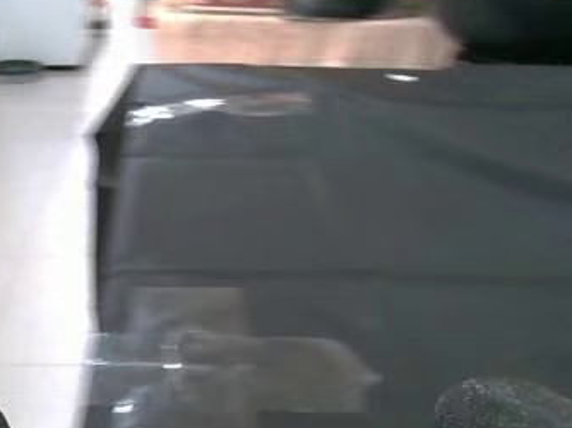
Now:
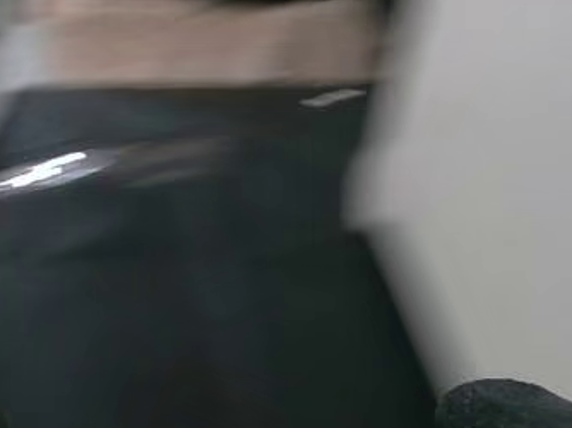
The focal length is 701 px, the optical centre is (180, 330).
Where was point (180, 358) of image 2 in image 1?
[281, 203]
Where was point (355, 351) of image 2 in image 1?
[413, 207]
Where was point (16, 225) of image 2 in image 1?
[151, 131]
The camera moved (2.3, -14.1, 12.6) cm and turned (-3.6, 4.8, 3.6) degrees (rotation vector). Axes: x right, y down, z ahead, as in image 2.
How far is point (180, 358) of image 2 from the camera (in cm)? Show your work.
Match in image 1: (281, 203)
Lens distortion: small
With the camera's turn undone = (281, 203) rotated by (3.6, -4.8, -3.6) degrees = (213, 154)
Shift in y = 154 - 358 = -204 px
Pixels from centre = 154 - 330 = -176 px
Depth = (focal length * move down - pixels from centre * move ahead) / shift = (701 * (-14.1) - (-176) * 12.6) / (-204) = (-9884.1 - (-2217.6)) / (-204) = -7666.5 / (-204) = 37.6 cm
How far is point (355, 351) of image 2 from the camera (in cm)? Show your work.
Match in image 1: (413, 207)
Lens distortion: small
With the camera's turn undone = (413, 207) rotated by (3.6, -4.8, -3.6) degrees = (343, 152)
Shift in y = 152 - 351 = -199 px
Pixels from centre = 152 - 330 = -178 px
Depth = (focal length * move down - pixels from centre * move ahead) / shift = (701 * (-14.1) - (-178) * 12.6) / (-199) = (-9884.1 - (-2242.8)) / (-199) = -7641.3 / (-199) = 38.4 cm
